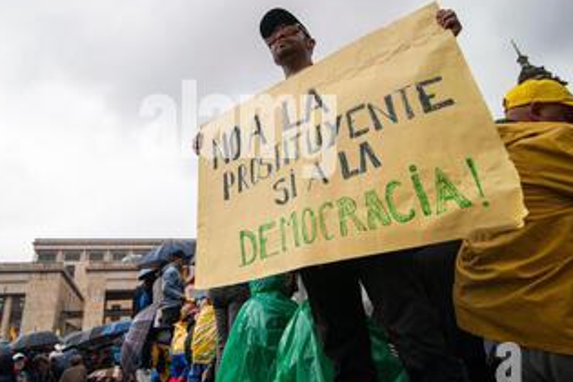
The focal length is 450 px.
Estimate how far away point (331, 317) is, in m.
1.914
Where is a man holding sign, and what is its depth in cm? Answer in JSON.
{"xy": [359, 190], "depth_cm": 182.6}
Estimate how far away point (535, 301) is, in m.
1.649
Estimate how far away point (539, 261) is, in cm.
166.0
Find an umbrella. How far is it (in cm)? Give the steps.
Location: (137, 341)
Opposite edges: (124, 373), (150, 306)
Size in pixels = √((150 - 124)² + (373 - 306)²) = 72 px
Physical size ≈ 78.9 cm
Depth = focal length · physical size / size in pixels = 450 · 78.9 / 72 = 493.1 cm
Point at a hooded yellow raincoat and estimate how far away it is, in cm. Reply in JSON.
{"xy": [564, 248], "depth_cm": 163.9}
